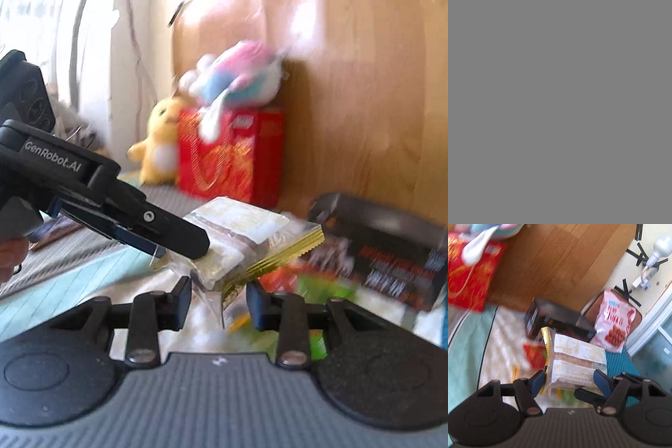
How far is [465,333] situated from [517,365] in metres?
0.138

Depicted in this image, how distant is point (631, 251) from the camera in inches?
14.97

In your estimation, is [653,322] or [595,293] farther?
[653,322]

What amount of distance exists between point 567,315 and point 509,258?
0.872 feet

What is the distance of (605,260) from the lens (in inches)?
14.97

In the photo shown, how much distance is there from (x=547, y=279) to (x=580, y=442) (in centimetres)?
44.1

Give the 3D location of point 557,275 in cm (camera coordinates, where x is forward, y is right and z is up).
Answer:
(40.2, -1.3, 20.4)

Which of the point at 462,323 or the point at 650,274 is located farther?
the point at 650,274

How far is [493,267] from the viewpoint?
0.821ft

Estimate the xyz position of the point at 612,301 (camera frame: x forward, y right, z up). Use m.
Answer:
(0.465, 0.205, 0.140)

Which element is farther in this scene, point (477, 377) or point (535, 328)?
point (535, 328)

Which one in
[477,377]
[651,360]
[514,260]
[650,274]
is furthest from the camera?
[651,360]

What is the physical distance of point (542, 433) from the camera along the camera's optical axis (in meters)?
0.043

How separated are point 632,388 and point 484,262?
35.6cm

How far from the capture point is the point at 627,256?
39.6 centimetres

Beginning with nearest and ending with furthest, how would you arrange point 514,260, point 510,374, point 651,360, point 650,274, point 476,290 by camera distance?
point 510,374
point 476,290
point 514,260
point 650,274
point 651,360

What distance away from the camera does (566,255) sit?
0.356m

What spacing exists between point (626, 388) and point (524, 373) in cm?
20.9

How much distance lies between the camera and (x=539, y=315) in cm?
30.5

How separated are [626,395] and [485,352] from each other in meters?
0.251

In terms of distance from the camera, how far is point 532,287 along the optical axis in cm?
41.8

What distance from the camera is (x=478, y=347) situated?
0.741 ft

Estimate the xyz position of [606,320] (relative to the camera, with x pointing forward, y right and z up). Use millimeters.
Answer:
(471, 176, 61)
